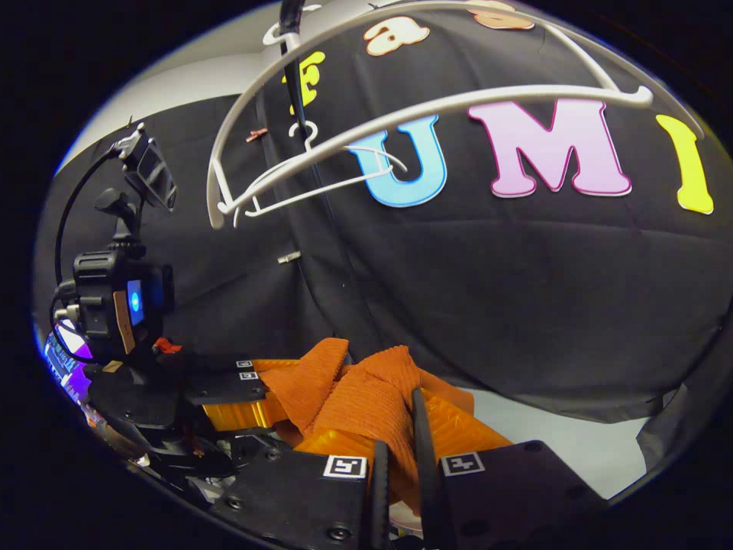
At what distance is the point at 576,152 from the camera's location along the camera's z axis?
1.015 ft

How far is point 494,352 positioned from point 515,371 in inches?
5.48

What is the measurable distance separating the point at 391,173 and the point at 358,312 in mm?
711

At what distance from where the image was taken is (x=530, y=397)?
723mm

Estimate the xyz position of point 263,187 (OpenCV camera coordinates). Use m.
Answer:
(-0.076, -0.070, 0.153)

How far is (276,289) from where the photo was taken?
1.075m

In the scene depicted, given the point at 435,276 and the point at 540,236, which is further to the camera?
the point at 435,276

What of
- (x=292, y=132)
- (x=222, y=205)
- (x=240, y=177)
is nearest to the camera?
(x=222, y=205)

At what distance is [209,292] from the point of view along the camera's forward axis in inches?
36.22

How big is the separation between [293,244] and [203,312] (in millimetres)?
559

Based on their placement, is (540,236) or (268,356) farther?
(268,356)

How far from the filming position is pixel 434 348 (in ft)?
2.999

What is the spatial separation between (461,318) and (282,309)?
79.3 centimetres

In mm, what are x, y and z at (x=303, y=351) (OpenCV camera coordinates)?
(-337, 448, 1186)

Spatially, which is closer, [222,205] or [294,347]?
[222,205]

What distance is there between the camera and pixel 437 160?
1.837ft

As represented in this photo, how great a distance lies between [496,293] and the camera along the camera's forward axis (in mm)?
629

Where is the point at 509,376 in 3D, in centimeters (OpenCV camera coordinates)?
(53.9, 44.3, 73.9)

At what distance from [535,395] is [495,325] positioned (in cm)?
46.6

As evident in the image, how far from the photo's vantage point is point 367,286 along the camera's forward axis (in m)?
0.987

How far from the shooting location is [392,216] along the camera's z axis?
28.92 inches

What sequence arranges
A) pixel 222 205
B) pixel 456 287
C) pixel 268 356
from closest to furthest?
pixel 222 205, pixel 456 287, pixel 268 356

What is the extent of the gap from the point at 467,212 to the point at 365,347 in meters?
0.922
